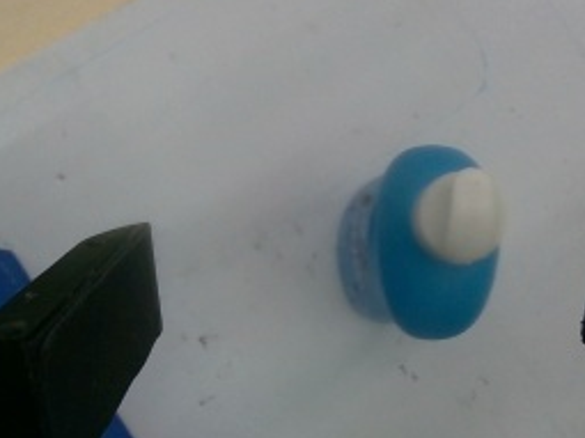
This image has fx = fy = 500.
Farther one, the spot at pixel (127, 253) or the white cap at (434, 239)? Reply in plain English.
Of the spot at pixel (127, 253) and the white cap at (434, 239), the one sitting further away is the white cap at (434, 239).

i need the depth for the spot at pixel (97, 42)
Reply in plain English.
From the viewpoint of this photo, the spot at pixel (97, 42) is 37.5 centimeters away.

At what distance from the camera does the spot at pixel (535, 47) appear? Reply in plain English.
The spot at pixel (535, 47) is at a depth of 38.1 centimeters.

